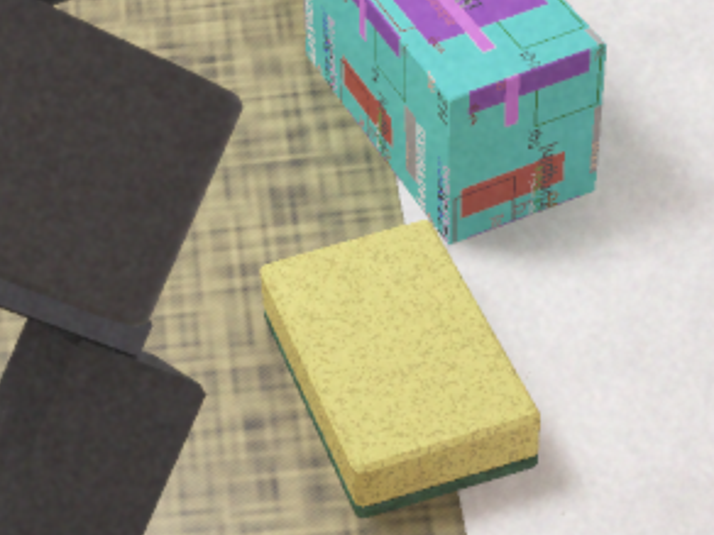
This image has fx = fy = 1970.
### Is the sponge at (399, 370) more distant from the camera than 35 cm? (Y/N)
Y

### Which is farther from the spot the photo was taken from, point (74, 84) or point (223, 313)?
point (223, 313)

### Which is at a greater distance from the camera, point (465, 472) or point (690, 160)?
point (690, 160)

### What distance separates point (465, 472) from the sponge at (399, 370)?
about 4.2 cm

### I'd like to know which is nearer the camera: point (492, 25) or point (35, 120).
point (35, 120)

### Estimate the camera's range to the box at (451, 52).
about 73.6 cm

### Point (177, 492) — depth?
about 69.5 cm

